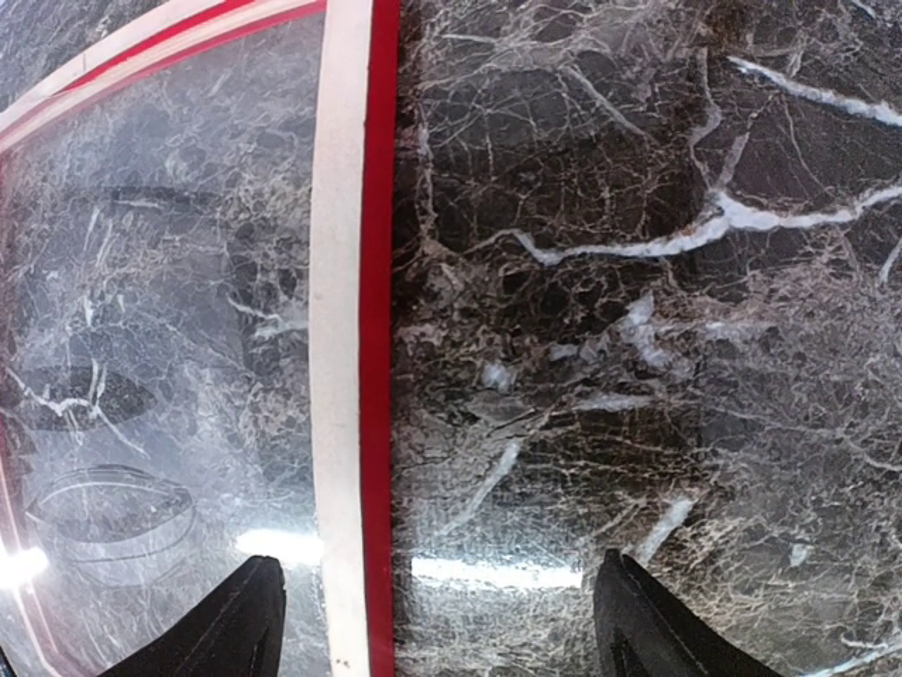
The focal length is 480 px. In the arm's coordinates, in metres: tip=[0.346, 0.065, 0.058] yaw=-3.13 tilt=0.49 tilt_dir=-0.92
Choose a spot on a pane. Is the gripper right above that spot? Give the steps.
Pane: pixel (155, 215)
Spot straight below the gripper: (488, 504)
Offset right in the image: about -0.138 m
Offset up in the image: about 0.100 m
Image right, in the arm's axes = (cos(yaw), sin(yaw)) = (cos(-3.13), sin(-3.13)) = (-1.000, -0.012)
Image up, in the arm's axes = (-sin(yaw), cos(yaw)) = (0.012, -1.000)
Move = offset right * image right + offset up * image up = -0.138 * (-1.000, -0.012) + 0.100 * (0.012, -1.000) = (0.139, -0.098) m
Target = tip + move = (0.346, 0.065) + (0.139, -0.098) = (0.485, -0.033) m
Length of the move = sqrt(0.139^2 + (-0.098)^2) = 0.170 m
Lined up (within 0.02 m)? 0.170 >= 0.02, so no
